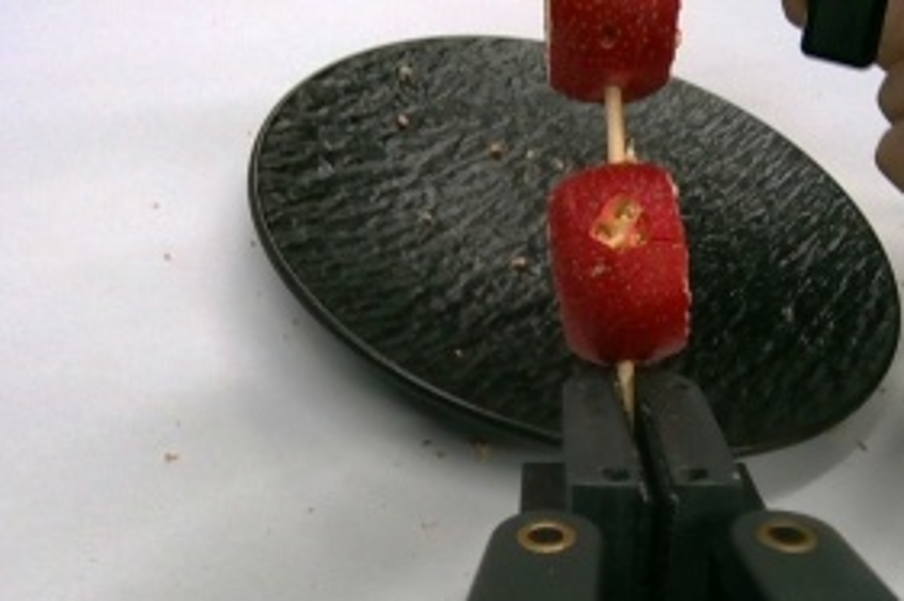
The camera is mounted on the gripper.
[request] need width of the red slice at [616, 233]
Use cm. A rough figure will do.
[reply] The red slice at [616, 233]: about 2 centimetres.
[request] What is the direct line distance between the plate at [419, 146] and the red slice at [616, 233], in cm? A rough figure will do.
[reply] roughly 17 centimetres
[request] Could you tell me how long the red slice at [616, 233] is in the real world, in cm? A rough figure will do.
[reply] I'd guess 3 centimetres.
